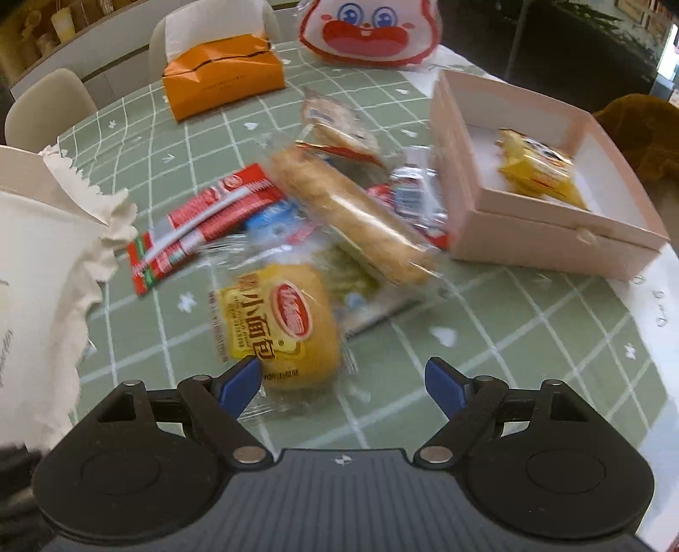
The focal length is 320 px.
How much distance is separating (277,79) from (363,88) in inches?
4.39

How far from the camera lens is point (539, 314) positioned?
0.643ft

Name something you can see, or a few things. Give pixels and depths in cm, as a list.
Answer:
- pink open box (551, 229): 17.4 cm
- long wrapped pastry (352, 216): 18.2 cm
- rabbit-face bag (369, 30): 33.2 cm
- yellow small-bread packet (284, 327): 14.6 cm
- red wafer pack (203, 224): 22.4 cm
- orange tissue box (221, 80): 30.7 cm

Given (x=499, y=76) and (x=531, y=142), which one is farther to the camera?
(x=499, y=76)

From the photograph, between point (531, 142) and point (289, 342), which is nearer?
point (289, 342)

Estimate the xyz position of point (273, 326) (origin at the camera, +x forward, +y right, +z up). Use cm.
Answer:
(14.6, -3.3, -1.9)

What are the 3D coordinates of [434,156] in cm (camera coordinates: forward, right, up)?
(27.5, 8.7, 12.4)

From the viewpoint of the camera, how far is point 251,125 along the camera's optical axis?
0.31 m

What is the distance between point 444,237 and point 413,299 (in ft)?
0.19

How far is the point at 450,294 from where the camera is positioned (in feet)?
0.68

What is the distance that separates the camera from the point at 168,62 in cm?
28.4

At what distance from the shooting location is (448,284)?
21.0 cm

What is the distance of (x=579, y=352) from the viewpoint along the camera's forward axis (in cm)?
18.0

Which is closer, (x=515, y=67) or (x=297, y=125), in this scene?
(x=297, y=125)

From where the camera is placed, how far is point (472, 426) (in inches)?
2.56

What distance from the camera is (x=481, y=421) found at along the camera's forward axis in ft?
0.22

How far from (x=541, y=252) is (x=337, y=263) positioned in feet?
0.48

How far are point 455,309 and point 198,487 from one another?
187 millimetres
